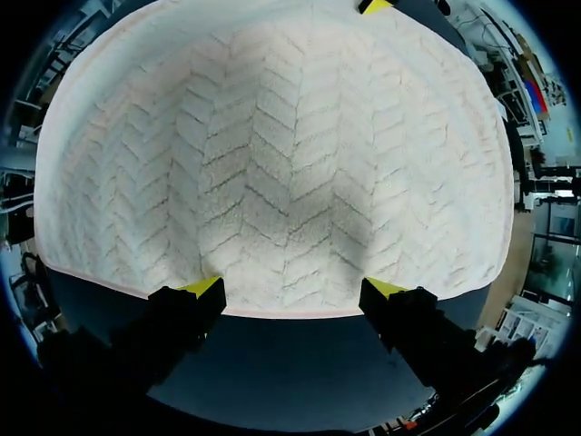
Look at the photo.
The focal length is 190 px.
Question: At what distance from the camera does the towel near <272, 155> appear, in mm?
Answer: about 110 millimetres

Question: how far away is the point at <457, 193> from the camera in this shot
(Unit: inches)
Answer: about 4.9 inches

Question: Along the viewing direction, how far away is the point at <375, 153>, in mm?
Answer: about 116 millimetres

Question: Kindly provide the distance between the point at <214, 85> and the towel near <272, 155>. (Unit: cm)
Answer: about 7.0 centimetres

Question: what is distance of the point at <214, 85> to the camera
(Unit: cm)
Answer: about 10.3 centimetres

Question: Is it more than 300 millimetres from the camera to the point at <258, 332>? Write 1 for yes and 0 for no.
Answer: 0

